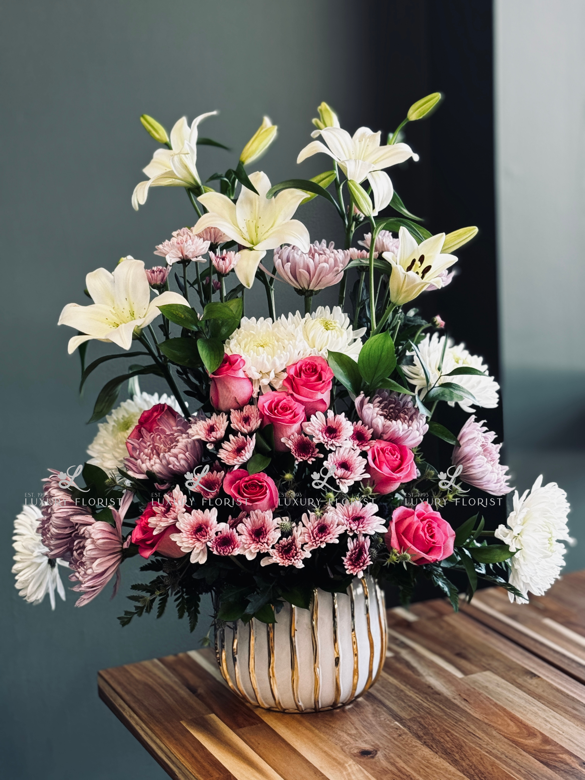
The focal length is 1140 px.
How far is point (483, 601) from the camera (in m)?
1.57
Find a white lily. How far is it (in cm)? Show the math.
Location: (116, 306)
Edge pixels: (58, 324), (177, 293)
Apparent size = sqrt((177 - 58)^2 + (324 - 293)^2) = 123 px
Actual size: about 12.0 cm
Depth = focal length * actual size / apparent size = 1140 * 12.0 / 123 = 111.2 cm
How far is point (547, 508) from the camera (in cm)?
115.2
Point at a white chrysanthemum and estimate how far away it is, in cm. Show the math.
Location: (536, 538)
Edge pixels: (526, 602), (540, 474)
Apparent size = sqrt((540 - 526)^2 + (602 - 474)^2) = 129 px
Actual size: about 13.0 cm
Depth = focal length * actual size / apparent size = 1140 * 13.0 / 129 = 114.9 cm
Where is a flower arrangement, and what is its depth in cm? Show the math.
Location: (283, 405)
Edge pixels: (244, 620), (334, 113)
Apparent size = sqrt((334 - 244)^2 + (620 - 113)^2) = 515 px
Actual size: about 50.6 cm
Depth = focal length * actual size / apparent size = 1140 * 50.6 / 515 = 112.0 cm
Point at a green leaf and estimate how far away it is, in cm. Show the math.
Location: (305, 188)
Edge pixels: (274, 184), (338, 204)
Apparent size = sqrt((338 - 274)^2 + (204 - 184)^2) = 67 px
Actual size: about 6.5 cm
Depth = focal length * actual size / apparent size = 1140 * 6.5 / 67 = 110.6 cm
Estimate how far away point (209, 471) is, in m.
1.12
